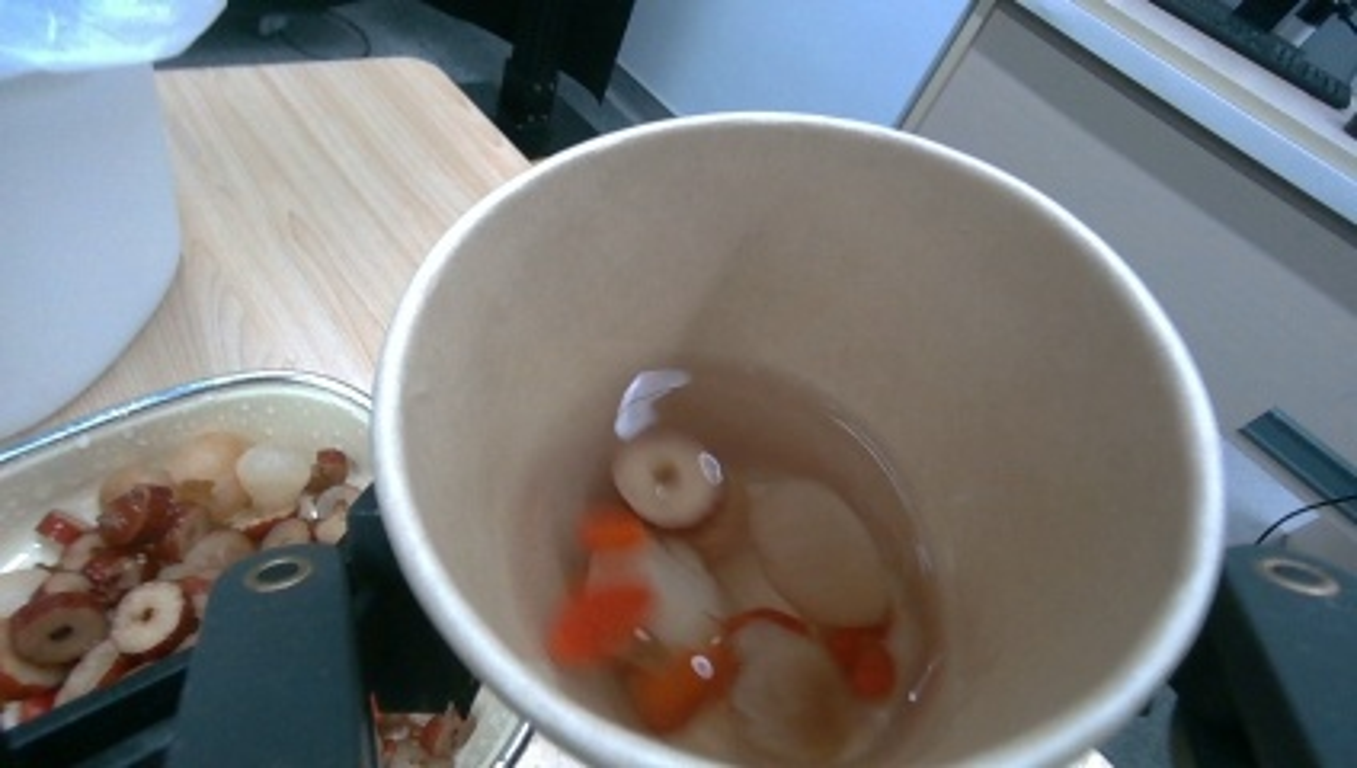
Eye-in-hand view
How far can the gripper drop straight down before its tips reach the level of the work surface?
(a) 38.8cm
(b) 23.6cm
(b)
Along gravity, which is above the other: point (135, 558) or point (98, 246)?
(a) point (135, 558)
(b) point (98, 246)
(a)
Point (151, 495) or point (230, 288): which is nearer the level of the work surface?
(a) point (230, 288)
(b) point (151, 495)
(a)
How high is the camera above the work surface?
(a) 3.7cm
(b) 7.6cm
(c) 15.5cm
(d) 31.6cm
(d)
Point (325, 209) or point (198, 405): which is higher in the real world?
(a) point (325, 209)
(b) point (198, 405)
(b)
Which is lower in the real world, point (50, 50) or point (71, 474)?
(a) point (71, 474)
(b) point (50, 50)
(a)
